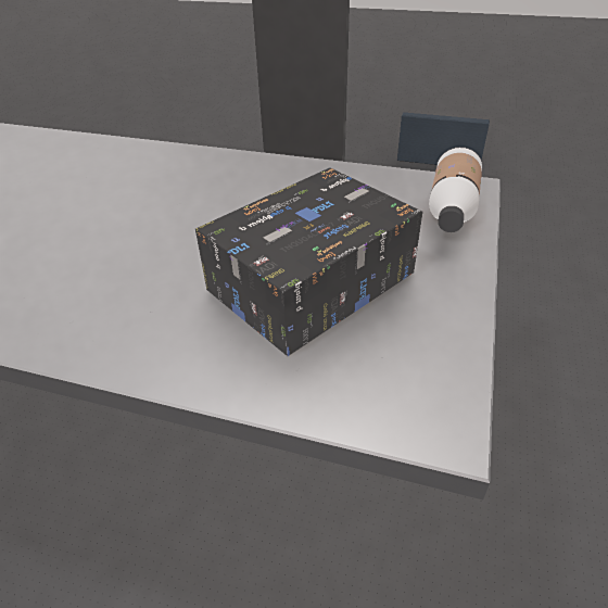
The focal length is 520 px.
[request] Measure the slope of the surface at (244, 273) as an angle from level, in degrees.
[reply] 89
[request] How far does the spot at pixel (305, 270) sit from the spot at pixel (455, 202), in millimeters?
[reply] 256
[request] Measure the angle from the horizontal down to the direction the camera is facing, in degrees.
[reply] 41
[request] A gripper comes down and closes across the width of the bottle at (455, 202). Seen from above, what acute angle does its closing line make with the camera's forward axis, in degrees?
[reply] 73
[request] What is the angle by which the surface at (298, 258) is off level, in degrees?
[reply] 0
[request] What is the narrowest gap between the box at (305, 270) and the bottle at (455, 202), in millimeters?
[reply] 69
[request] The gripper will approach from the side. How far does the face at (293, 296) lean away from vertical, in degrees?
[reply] 0
